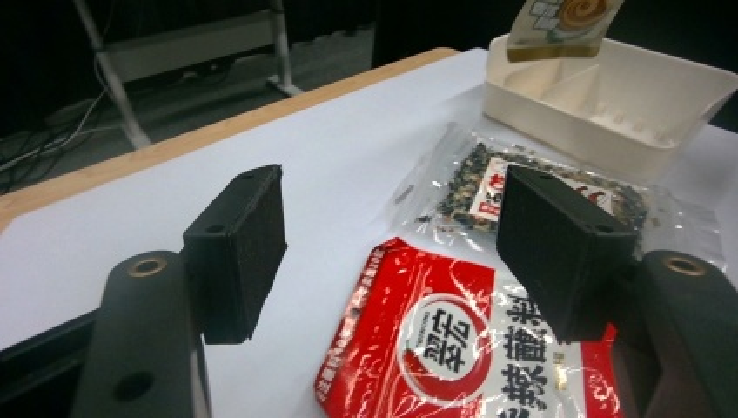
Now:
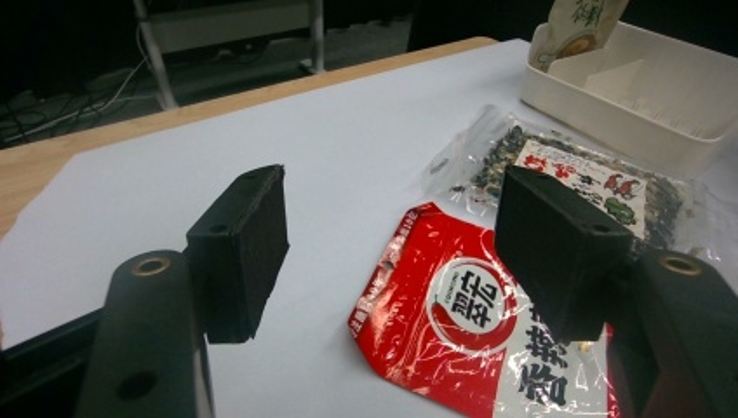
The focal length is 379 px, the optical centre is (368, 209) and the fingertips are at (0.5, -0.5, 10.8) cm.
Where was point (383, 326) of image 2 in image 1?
[352, 383]
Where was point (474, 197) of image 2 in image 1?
[440, 226]
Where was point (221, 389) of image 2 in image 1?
out of view
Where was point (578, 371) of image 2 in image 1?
[557, 413]
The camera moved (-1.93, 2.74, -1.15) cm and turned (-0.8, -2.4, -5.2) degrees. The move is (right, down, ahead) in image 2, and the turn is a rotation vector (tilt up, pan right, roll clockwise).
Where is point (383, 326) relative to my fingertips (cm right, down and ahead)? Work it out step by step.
Same point in image 1: (352, 383)
Lens distortion: small
With the camera's turn undone = (352, 383) rotated by (0.8, 2.4, 5.2) degrees = (353, 375)
Disparity in y = 375 - 326 = 49 px
Pixels from centre = 375 - 209 = 166 px
Depth = (focal length * move down - pixels from centre * move ahead) / disparity = (379 * 2.74 - 166 * (-1.15)) / 49 = (1038.46 - (-190.9)) / 49 = 1229.36 / 49 = 25.1 cm
Right of the camera = (x - centre x) * depth / focal length = (383 - 368) * 25.1 / 379 = 1.0 cm
Down from the camera = (y - centre y) * depth / focal length = (326 - 209) * 25.1 / 379 = 7.7 cm
From the fingertips = (right, down, depth) - fingertips = (1.0, 7.7, 25.1) - (0.5, -0.5, 10.8) = (0.5, 8.2, 14.3) cm
Between the fingers? no
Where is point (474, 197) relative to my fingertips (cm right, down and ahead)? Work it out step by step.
Same point in image 1: (440, 226)
Lens distortion: small
With the camera's turn undone = (440, 226) rotated by (0.8, 2.4, 5.2) degrees = (455, 228)
Disparity in y = 228 - 197 = 31 px
Pixels from centre = 228 - 209 = 19 px
Depth = (focal length * move down - pixels from centre * move ahead) / disparity = (379 * 2.74 - 19 * (-1.15)) / 31 = (1038.46 - (-21.85)) / 31 = 1060.31 / 31 = 34.2 cm
Right of the camera = (x - centre x) * depth / focal length = (474 - 368) * 34.2 / 379 = 9.6 cm
Down from the camera = (y - centre y) * depth / focal length = (197 - 209) * 34.2 / 379 = -1.1 cm
From the fingertips = (right, down, depth) - fingertips = (9.6, -1.1, 34.2) - (0.5, -0.5, 10.8) = (9.1, -0.6, 23.4) cm
Between the fingers? no
